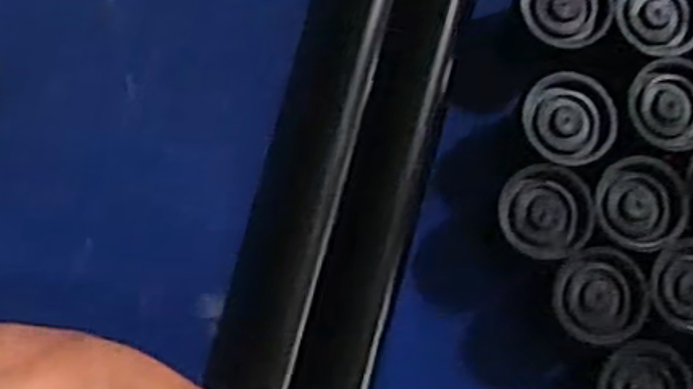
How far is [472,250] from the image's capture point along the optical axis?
1.202 ft

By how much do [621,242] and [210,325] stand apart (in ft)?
0.51

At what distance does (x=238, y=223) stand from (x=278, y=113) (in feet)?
0.15

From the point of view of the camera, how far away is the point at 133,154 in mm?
366

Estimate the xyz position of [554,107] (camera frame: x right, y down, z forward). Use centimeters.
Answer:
(7.5, -3.1, 35.8)

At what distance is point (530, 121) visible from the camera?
35.8 cm

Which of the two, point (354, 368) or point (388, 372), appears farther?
point (388, 372)

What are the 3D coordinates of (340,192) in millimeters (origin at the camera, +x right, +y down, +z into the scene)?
(-3, 0, 354)

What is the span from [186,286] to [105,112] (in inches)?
3.07

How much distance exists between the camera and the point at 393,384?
15.73 inches

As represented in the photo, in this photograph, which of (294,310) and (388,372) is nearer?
(294,310)

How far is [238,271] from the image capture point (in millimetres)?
362

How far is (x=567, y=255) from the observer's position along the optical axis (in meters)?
0.35

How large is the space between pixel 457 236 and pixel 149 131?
0.423 feet

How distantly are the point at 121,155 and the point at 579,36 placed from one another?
0.589ft

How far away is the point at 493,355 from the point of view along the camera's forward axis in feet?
1.23

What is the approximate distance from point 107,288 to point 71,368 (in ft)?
0.27

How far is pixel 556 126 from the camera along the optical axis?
357 mm

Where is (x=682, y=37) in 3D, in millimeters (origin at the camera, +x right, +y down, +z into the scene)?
(122, -57, 368)

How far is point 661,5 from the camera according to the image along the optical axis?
371mm

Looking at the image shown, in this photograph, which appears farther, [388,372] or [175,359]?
[388,372]
